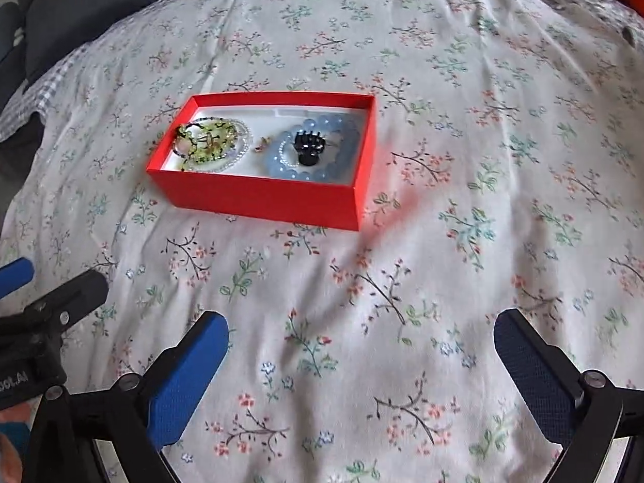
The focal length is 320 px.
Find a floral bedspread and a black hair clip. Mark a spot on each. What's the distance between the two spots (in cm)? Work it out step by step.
Floral bedspread: at (548, 174), depth ≈ 25.2 cm
Black hair clip: at (308, 143), depth ≈ 22.5 cm
Difference across the image ≈ 20.9 cm
Depth difference = 25.2 − 22.5 = 2.7 cm
Distance = √(difference across the image² + depth difference²) = √(20.9² + 2.7²) = 21.1 cm
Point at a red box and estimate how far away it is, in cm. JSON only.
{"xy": [322, 204], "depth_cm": 21.7}
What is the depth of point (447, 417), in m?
0.167
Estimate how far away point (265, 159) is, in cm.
23.7
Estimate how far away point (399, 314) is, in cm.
20.7
